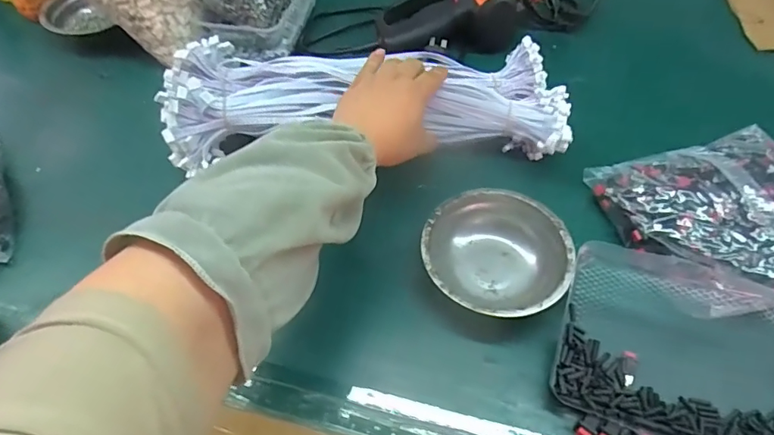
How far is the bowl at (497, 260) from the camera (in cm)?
43.5
